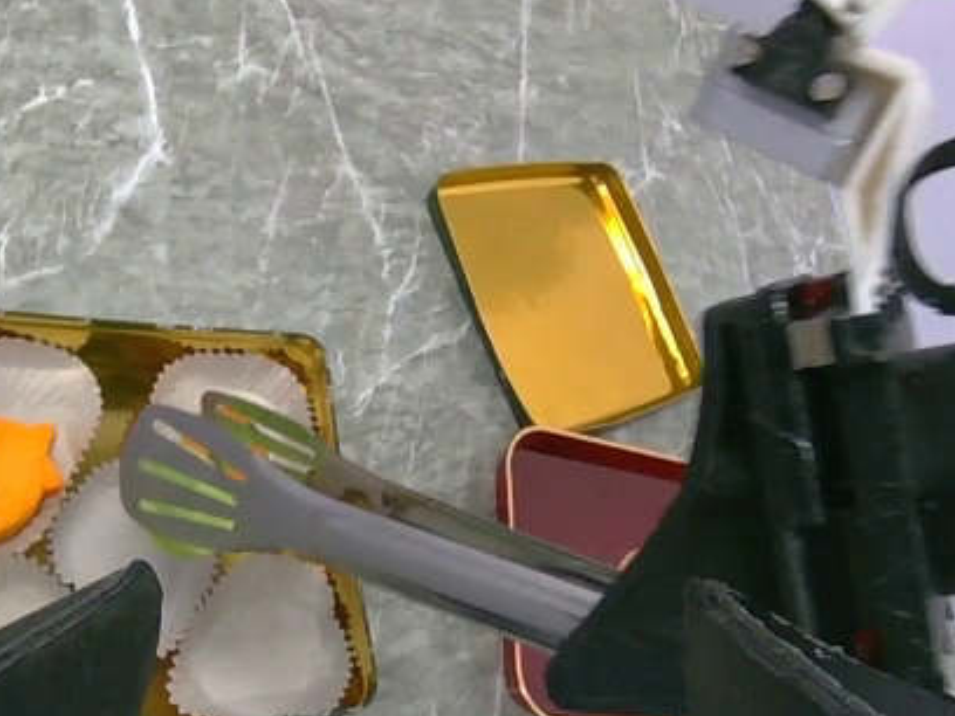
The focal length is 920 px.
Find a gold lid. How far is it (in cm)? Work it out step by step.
Location: (562, 293)
Edge pixels: (517, 168), (622, 418)
Size in pixels = sqrt((622 - 517)**2 + (418 - 168)**2) = 271 px
Physical size ~ 17.9 cm
Depth = focal length * physical size / size in pixels = 920 * 17.9 / 271 = 60.8 cm
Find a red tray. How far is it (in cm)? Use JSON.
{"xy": [579, 480], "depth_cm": 55.2}
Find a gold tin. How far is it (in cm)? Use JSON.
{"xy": [106, 338], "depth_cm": 38.1}
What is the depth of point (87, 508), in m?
0.375
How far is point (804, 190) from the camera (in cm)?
81.7
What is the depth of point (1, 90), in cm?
42.5
